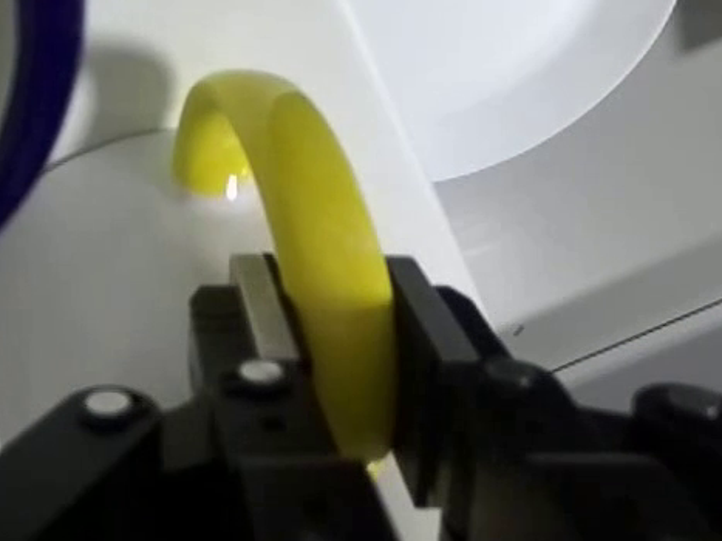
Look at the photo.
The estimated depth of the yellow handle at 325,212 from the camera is 15.5cm.
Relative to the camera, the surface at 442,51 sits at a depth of 50.6cm.
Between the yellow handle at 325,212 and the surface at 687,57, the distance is 46.4cm.
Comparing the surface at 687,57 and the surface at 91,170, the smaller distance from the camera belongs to the surface at 91,170.
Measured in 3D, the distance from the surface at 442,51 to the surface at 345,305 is 37.2cm.
